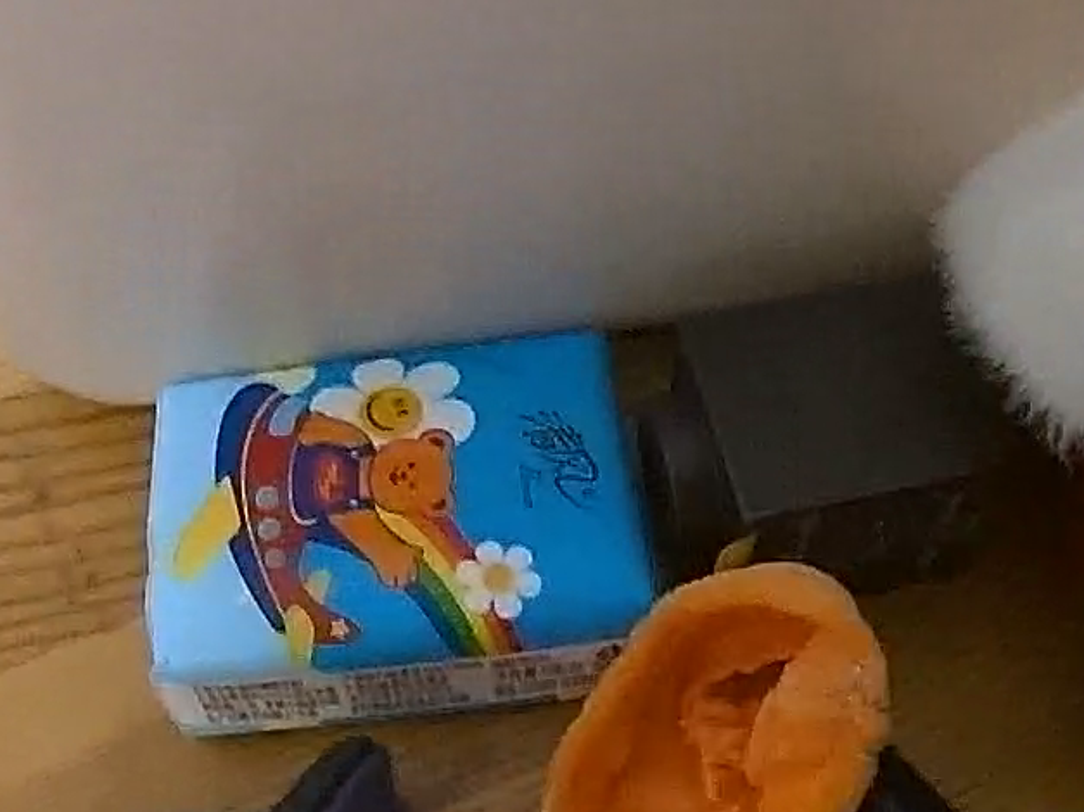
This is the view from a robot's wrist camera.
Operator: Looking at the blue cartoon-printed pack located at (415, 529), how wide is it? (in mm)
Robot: Something like 63 millimeters.
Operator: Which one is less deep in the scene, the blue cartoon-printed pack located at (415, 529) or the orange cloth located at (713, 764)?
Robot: The orange cloth sits closer.
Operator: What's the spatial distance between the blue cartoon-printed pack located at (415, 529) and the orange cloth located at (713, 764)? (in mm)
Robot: That's roughly 51 millimeters.
